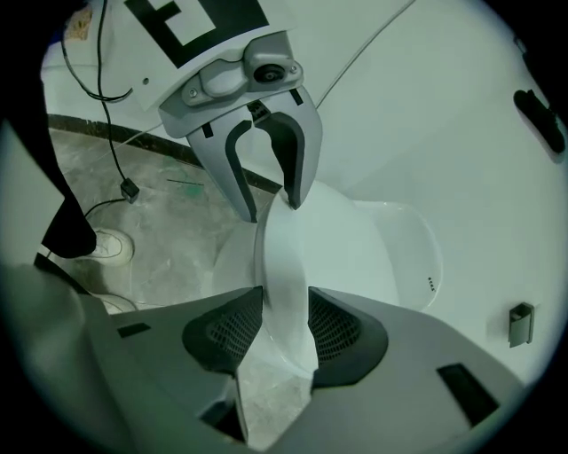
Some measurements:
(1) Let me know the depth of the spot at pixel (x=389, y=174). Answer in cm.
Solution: Roughly 69.0 centimeters
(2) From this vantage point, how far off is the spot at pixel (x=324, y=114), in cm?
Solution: Roughly 43.4 centimeters
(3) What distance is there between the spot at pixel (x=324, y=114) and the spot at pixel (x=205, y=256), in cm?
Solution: Roughly 71.3 centimeters
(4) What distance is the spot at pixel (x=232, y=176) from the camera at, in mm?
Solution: Roughly 99 millimeters
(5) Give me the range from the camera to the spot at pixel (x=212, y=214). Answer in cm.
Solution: Roughly 51.3 centimeters
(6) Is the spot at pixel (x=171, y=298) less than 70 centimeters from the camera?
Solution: Yes
